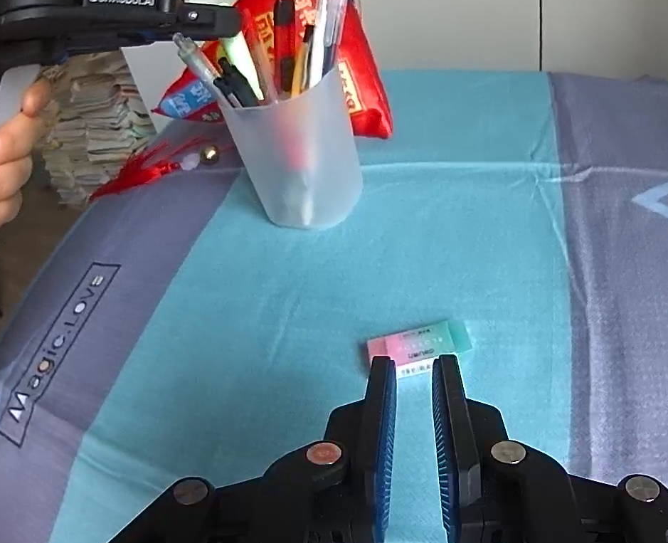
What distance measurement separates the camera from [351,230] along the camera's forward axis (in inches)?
10.98

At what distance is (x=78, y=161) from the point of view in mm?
1300

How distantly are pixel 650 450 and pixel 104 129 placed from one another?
1351 mm

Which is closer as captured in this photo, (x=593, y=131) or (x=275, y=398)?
(x=275, y=398)

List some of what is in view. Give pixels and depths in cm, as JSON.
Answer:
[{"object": "tablecloth", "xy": [61, 345], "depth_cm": 27.7}, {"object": "cup", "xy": [299, 156], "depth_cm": 24.8}]

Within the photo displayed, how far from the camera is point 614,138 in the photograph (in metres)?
0.274

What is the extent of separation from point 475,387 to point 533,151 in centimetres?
19.0

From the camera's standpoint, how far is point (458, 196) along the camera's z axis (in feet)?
0.901

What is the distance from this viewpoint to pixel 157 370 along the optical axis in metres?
0.242

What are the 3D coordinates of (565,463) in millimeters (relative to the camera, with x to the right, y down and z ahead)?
(92, 82, 151)

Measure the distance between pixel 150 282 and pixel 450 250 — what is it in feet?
0.679

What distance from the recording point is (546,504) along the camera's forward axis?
2.29 inches

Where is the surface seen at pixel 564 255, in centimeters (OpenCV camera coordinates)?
(12.8, -0.8, 22.1)

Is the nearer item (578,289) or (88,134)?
(578,289)

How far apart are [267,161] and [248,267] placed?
69 millimetres

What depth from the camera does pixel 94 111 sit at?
1067mm

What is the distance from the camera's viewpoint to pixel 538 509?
0.057m

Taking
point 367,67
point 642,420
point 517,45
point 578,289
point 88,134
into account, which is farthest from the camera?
point 88,134
